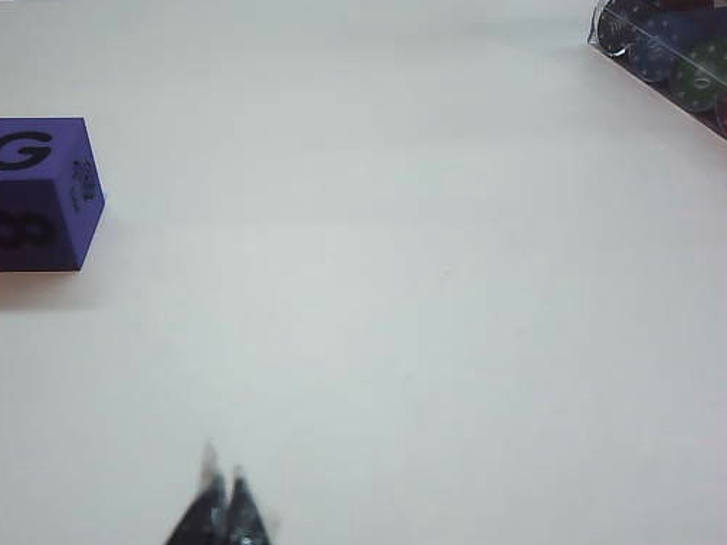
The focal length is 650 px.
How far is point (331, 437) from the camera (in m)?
0.228
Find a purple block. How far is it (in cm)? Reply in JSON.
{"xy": [17, 183], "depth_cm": 26.7}
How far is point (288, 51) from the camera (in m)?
0.476
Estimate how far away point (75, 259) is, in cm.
29.4
